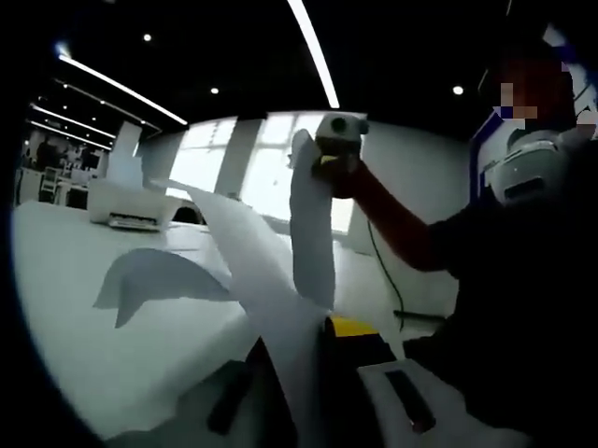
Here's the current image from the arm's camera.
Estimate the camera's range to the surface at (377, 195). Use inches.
14.2
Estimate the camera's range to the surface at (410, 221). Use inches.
14.5
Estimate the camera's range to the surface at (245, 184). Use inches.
111.7
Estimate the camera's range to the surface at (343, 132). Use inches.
11.7
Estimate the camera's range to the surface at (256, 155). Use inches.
111.3
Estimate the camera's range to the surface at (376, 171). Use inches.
91.4
